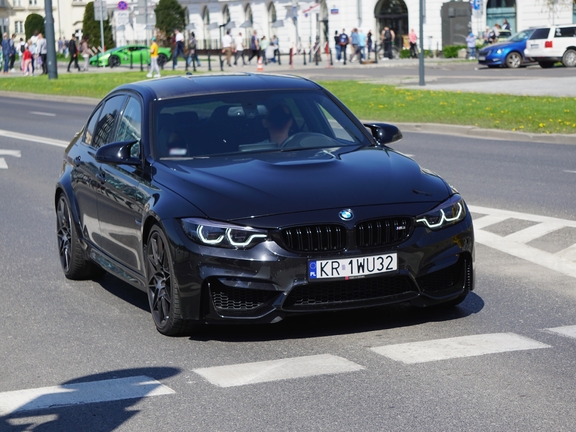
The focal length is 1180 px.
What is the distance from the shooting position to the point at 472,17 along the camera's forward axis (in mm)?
71544

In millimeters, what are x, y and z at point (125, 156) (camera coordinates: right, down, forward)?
(-1012, -371, 7334)

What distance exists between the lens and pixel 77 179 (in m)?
8.53

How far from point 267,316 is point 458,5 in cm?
6139

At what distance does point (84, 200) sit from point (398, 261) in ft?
9.32

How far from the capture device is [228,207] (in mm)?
6325

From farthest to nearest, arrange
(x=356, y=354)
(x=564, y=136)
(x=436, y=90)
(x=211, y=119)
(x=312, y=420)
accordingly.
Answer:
(x=436, y=90), (x=564, y=136), (x=211, y=119), (x=356, y=354), (x=312, y=420)

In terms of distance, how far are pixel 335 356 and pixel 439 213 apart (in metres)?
1.04

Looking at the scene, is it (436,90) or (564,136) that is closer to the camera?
(564,136)

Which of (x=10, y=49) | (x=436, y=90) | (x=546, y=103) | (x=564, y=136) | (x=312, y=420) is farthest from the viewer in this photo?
(x=10, y=49)

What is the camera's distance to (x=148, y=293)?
699 cm

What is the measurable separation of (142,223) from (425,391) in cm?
225

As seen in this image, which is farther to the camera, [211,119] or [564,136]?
[564,136]

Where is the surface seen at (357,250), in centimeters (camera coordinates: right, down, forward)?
(37, 18, 628)

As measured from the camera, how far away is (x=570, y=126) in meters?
20.6

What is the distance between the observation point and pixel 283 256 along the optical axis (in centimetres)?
620

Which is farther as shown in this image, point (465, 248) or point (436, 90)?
point (436, 90)

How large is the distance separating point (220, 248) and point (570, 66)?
43326mm

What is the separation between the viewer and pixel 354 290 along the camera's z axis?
6.41 m

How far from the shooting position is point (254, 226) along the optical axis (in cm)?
622

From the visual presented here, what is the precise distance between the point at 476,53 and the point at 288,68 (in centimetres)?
1117

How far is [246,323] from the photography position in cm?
643

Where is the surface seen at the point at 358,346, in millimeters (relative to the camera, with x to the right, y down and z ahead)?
(380, 703, 6339)
